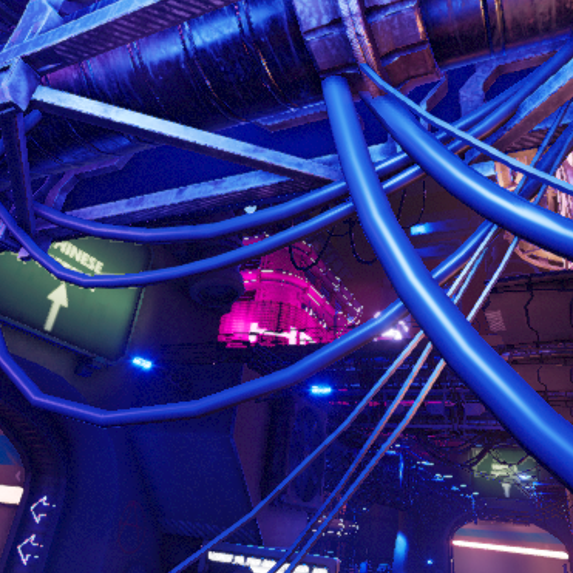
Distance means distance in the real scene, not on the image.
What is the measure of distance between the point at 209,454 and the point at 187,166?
640 inches

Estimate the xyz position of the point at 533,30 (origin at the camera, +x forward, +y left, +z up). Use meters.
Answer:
(2.92, -1.57, 1.63)

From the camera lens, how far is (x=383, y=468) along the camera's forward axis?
1463 inches

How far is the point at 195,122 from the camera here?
405 cm

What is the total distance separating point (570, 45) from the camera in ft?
10.4

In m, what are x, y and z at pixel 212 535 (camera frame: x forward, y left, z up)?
(21.65, 2.99, -9.87)

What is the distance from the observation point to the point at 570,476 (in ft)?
6.21

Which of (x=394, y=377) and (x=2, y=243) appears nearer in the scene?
(x=2, y=243)

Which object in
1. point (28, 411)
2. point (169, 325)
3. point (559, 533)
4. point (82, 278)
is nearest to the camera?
point (82, 278)

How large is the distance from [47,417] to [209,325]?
8822 mm

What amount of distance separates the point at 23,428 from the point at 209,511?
27.8 feet

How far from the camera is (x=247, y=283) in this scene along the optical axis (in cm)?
5670

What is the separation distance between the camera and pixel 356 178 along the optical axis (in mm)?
2859

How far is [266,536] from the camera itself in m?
20.8

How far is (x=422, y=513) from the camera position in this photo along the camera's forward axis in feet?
173

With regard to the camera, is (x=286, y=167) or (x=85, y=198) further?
(x=85, y=198)

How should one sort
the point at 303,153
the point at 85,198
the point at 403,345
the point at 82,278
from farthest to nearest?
1. the point at 403,345
2. the point at 85,198
3. the point at 303,153
4. the point at 82,278

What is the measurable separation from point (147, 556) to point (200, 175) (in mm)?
20974

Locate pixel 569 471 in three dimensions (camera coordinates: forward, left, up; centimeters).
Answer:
(190, -104, -66)

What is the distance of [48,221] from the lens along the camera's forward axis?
544 cm

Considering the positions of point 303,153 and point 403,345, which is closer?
point 303,153

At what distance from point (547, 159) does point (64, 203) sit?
5904 mm

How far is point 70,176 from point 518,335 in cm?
1096
